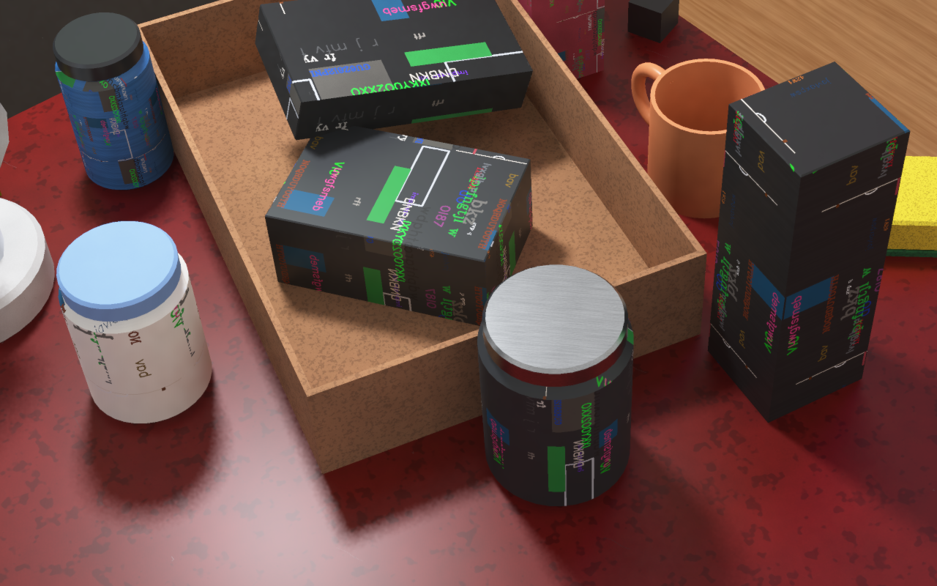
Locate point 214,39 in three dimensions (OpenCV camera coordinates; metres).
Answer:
(-0.189, -0.188, 1.220)

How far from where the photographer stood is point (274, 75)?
44.23 inches

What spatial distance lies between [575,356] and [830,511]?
7.68 inches

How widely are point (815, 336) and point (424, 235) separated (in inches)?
9.88

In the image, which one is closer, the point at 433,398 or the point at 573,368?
the point at 573,368

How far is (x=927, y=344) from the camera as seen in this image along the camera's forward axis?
104.6cm

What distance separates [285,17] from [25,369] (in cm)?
29.3

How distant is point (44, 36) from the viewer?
165.0 centimetres

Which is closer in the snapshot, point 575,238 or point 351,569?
point 351,569

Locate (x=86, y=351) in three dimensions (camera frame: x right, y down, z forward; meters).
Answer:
(-0.229, 0.035, 0.988)

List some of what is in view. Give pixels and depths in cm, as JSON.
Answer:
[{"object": "box", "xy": [802, 236], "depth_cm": 89.4}, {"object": "jar", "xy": [113, 100], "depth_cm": 111.4}]

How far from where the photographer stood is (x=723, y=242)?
970 millimetres

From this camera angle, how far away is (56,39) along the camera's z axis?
3.656ft

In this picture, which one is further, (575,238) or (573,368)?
(575,238)

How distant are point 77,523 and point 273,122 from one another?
1.189ft

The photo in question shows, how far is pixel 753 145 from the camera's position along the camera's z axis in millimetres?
891

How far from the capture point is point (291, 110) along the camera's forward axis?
3.608 ft

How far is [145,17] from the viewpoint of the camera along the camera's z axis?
1.717 meters
